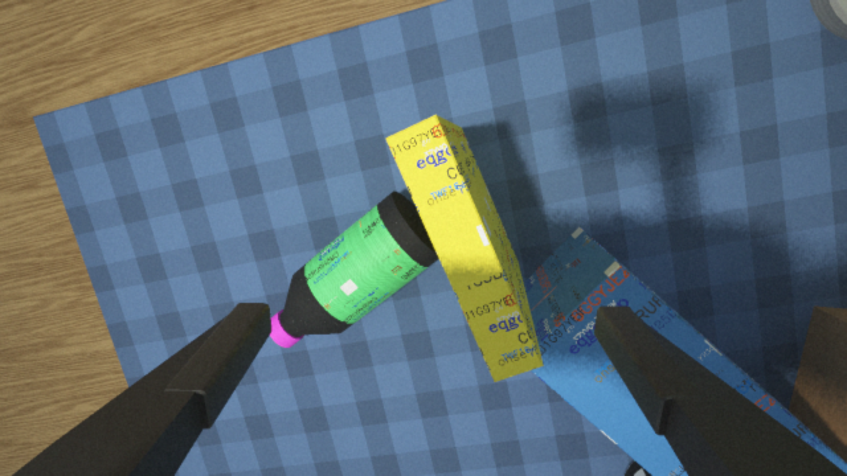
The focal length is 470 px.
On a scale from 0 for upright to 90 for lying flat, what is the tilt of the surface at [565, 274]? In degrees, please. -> 0°
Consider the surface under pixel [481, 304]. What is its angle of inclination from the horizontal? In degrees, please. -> 0°
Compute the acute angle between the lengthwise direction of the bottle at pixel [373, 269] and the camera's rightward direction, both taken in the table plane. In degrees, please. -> 39°
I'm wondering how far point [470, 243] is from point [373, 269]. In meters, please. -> 0.156 m
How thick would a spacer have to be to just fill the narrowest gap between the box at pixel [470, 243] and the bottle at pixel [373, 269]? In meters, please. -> 0.026 m
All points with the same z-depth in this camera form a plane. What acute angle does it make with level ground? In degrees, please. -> 14°
